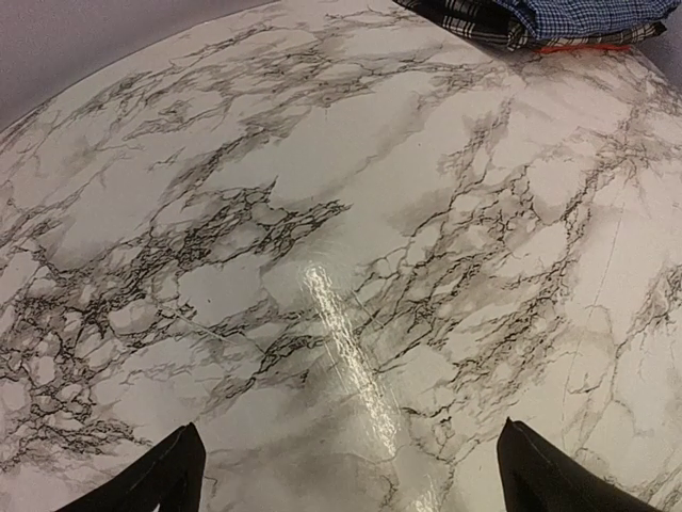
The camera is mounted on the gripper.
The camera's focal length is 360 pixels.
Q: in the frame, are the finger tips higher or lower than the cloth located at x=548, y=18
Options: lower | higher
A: lower
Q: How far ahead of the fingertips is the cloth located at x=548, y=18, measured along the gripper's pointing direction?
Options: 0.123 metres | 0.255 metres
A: 0.255 metres
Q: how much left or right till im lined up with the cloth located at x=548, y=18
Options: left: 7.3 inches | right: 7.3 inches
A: right: 7.3 inches
